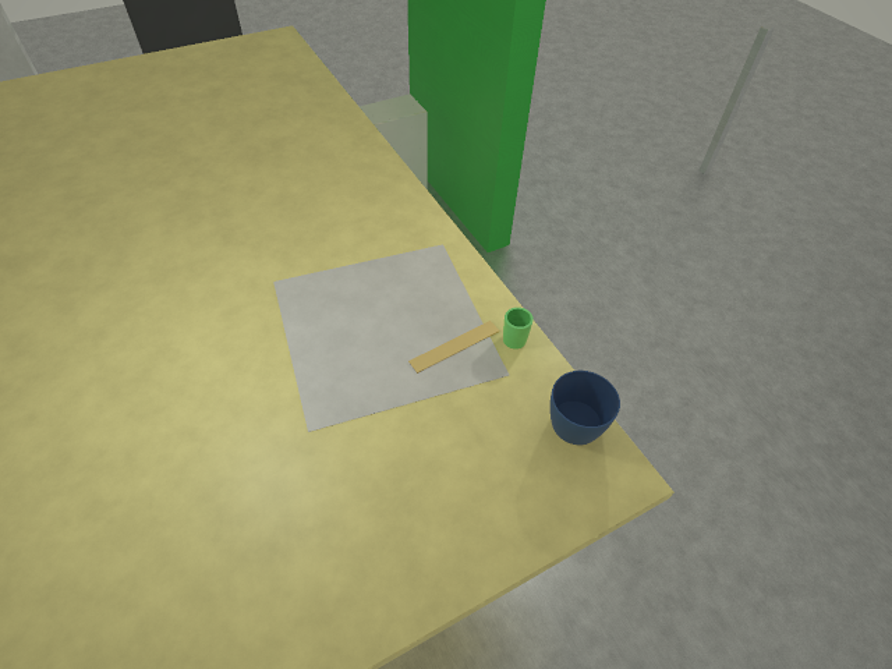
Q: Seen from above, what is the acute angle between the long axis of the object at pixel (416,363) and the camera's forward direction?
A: 55°
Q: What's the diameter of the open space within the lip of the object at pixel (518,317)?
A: 4.6 centimetres
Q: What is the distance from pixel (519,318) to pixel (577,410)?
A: 21.8 centimetres
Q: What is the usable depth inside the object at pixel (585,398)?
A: 7.9 centimetres
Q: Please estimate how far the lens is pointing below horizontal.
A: 51°
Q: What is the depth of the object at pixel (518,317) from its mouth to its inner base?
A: 6.6 centimetres
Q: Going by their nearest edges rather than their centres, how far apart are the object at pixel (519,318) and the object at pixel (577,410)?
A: 13.2 centimetres
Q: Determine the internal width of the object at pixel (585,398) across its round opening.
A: 11.2 centimetres
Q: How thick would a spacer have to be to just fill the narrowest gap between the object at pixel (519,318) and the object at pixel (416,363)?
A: 1.1 centimetres
